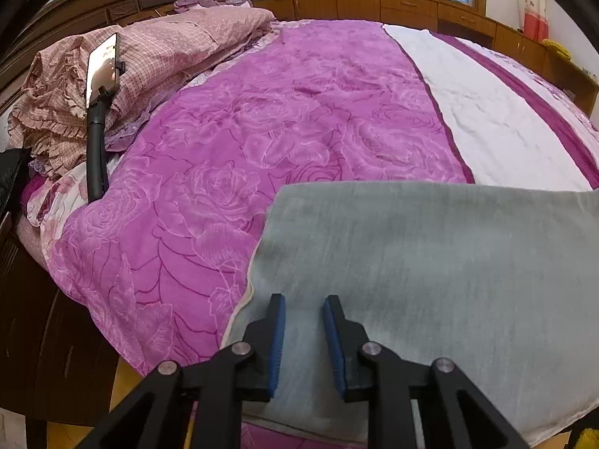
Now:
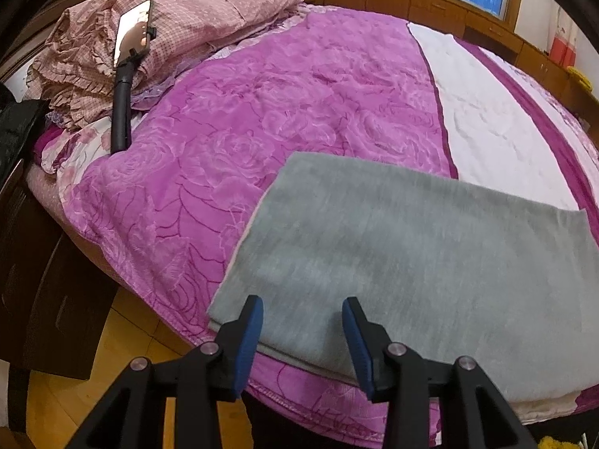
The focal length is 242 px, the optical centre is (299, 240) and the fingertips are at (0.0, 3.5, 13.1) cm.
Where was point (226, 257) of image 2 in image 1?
[218, 326]
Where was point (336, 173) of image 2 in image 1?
[336, 207]
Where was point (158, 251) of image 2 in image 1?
[140, 320]
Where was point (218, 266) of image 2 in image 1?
[210, 339]
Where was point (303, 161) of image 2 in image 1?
[294, 199]
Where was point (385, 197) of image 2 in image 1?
[398, 226]
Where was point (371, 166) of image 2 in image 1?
[377, 189]
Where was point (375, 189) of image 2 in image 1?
[385, 218]
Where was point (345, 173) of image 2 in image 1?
[347, 204]
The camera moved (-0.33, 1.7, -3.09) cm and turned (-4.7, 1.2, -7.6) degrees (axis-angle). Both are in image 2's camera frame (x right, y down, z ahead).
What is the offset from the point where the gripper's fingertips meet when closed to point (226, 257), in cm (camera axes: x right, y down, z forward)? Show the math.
Same point in image 1: (218, 326)
Lens distortion: too large to triangulate
Depth by eye ≈ 14.3 cm
Right of the camera ≈ -4.5 cm
Down from the camera ≈ 1.1 cm
From the fingertips = (right, down, depth) - fingertips = (-4.5, 1.1, 14.3) - (0.0, 3.5, 13.1) = (-4.5, -2.4, 1.2) cm
If I closed now, would that point be between the fingertips? no
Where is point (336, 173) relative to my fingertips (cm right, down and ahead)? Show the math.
Same point in image 1: (336, 207)
Lens distortion: too large to triangulate
Depth by eye ≈ 17.0 cm
Right of the camera ≈ 2.7 cm
Down from the camera ≈ -4.9 cm
From the fingertips = (right, down, depth) - fingertips = (2.7, -4.9, 17.0) - (0.0, 3.5, 13.1) = (2.7, -8.4, 3.9) cm
If I closed now, would that point be between the fingertips? no
